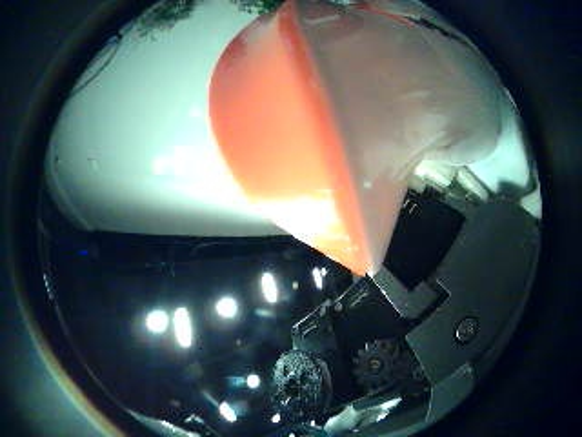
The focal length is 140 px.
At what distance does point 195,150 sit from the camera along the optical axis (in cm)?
75.9

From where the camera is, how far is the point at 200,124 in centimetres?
60.1

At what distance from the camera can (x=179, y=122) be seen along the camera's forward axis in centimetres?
52.9

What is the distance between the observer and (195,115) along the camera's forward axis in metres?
0.53

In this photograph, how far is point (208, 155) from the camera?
845mm

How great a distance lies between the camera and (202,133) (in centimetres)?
66.4
